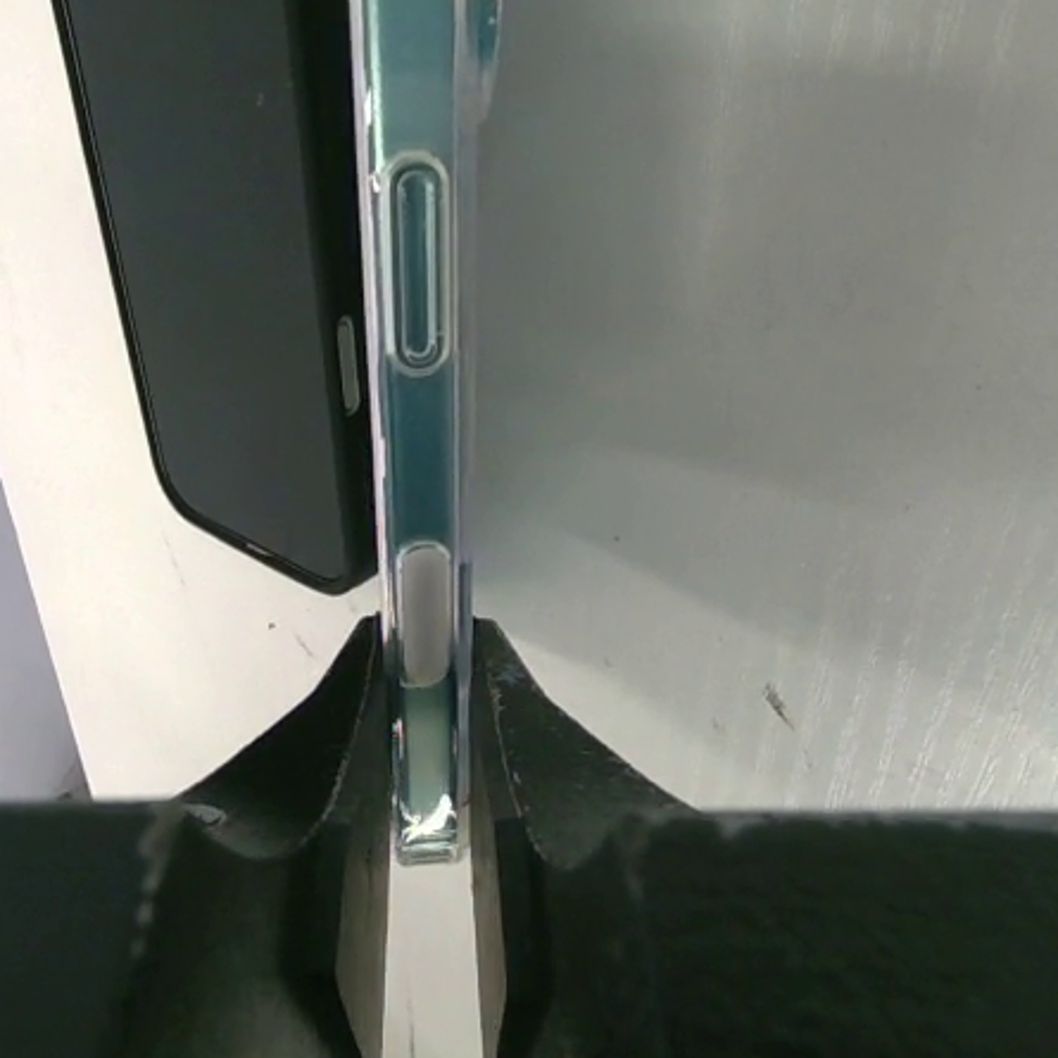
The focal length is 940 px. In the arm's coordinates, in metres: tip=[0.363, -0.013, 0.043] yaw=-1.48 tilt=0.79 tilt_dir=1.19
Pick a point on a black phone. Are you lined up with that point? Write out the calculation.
Black phone: at (205, 51)
Spot straight below the gripper: (535, 568)
Gap right in the image: about -0.065 m
Gap up in the image: about 0.080 m
Image right, in the arm's axes = (cos(yaw), sin(yaw)) = (cos(-1.48), sin(-1.48)) = (0.091, -0.996)
Image up, in the arm's axes = (-sin(yaw), cos(yaw)) = (0.996, 0.091)
Move = gap right * image right + gap up * image up = -0.065 * (0.091, -0.996) + 0.080 * (0.996, 0.091) = (0.074, 0.072) m
New position = tip + move = (0.363, -0.013) + (0.074, 0.072) = (0.437, 0.059) m
Distance to move = sqrt(0.074^2 + 0.072^2) = 0.103 m
Lined up (within 0.02 m)? 0.103 >= 0.02, so no
